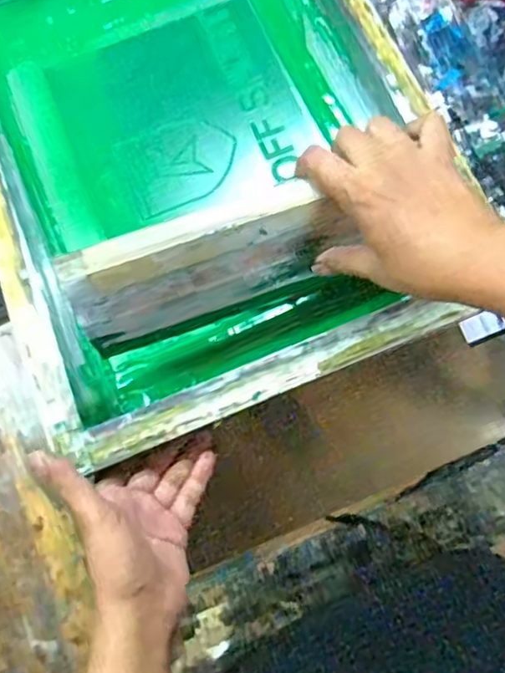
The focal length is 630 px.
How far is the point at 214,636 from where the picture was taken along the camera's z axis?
594 millimetres

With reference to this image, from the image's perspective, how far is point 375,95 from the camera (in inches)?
22.80

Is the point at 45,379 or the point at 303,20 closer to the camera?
the point at 45,379

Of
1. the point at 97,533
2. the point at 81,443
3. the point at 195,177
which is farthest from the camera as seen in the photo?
the point at 195,177

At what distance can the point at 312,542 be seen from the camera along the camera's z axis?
0.60 metres

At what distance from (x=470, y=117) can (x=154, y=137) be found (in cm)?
32.5

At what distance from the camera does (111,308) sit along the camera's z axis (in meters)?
0.43

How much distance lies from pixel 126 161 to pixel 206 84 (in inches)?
4.44

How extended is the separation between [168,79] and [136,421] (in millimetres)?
345

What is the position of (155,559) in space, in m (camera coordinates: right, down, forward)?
(-0.068, 0.153, 0.460)

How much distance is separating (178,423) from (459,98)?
0.44 m

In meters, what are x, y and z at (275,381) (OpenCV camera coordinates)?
(0.018, 0.034, 0.501)

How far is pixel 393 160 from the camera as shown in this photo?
0.40 m

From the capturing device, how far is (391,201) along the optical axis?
0.39 m

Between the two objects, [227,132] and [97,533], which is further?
[227,132]

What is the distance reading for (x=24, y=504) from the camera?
1.976ft

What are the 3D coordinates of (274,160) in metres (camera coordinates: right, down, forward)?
(0.021, -0.166, 0.579)

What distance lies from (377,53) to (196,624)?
54.3 centimetres

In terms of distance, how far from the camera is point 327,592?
598 mm

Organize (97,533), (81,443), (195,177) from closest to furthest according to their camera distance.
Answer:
(97,533), (81,443), (195,177)

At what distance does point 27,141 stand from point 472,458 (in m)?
0.52

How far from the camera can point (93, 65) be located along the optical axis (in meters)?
0.62

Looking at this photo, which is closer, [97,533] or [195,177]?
[97,533]
